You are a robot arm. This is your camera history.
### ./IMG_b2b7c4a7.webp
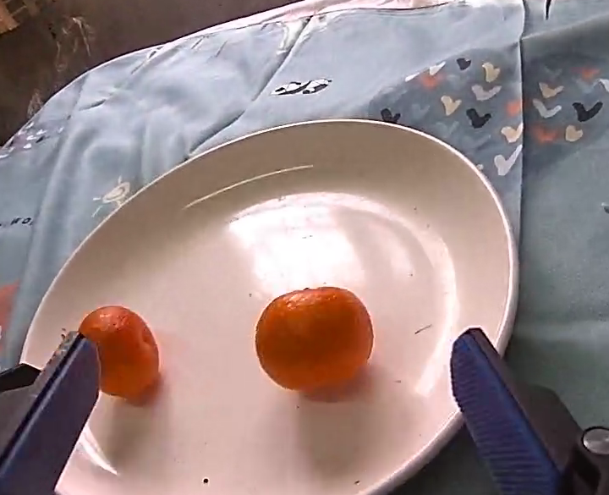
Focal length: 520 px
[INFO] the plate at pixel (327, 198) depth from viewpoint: 30cm
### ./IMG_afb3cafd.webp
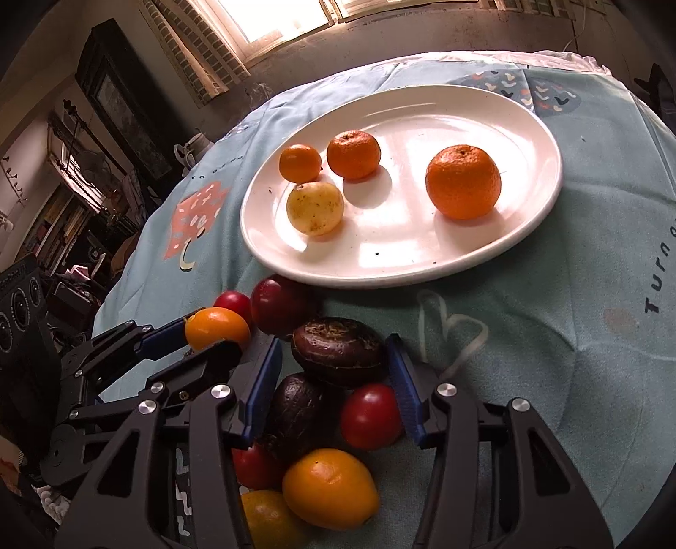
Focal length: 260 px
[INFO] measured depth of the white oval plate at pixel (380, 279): 11cm
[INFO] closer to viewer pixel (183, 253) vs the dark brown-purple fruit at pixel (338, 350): The dark brown-purple fruit at pixel (338, 350)
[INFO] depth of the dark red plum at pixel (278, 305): 13cm
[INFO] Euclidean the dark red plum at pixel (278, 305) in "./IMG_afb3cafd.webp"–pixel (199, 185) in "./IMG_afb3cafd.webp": 36cm
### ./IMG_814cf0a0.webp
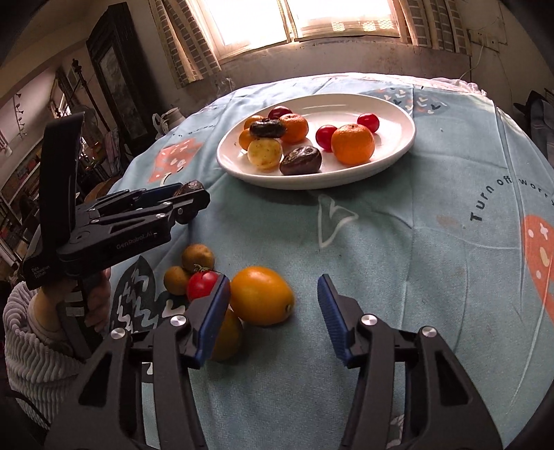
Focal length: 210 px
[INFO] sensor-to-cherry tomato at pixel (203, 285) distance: 14cm
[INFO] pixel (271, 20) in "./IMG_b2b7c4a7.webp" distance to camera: 58cm
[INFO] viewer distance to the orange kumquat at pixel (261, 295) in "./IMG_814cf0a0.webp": 12cm
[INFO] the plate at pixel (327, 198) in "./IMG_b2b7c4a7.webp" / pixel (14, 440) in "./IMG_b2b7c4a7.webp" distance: 24cm
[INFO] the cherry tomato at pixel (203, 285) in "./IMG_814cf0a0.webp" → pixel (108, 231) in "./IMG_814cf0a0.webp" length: 7cm
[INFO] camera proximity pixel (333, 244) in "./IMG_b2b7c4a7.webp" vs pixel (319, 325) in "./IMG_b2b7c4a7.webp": Pixel (319, 325) in "./IMG_b2b7c4a7.webp"
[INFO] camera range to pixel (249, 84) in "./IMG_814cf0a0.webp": 106cm
